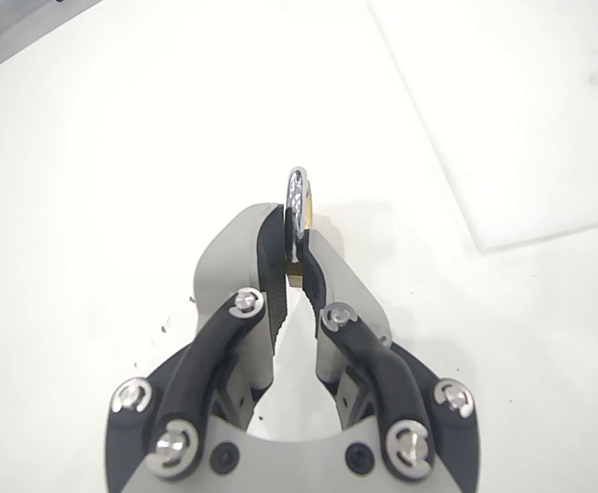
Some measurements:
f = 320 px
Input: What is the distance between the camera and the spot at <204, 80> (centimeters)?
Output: Depth: 23.8 centimeters.
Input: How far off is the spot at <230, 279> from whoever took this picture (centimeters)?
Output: Around 9.0 centimeters.
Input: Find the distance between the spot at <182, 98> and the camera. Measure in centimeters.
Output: Approximately 23.8 centimeters.
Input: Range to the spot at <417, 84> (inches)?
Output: Roughly 7.6 inches from the viewpoint.
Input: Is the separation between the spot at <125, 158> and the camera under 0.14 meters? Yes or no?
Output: no
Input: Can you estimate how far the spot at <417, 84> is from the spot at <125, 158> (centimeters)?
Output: approx 21.0 centimeters
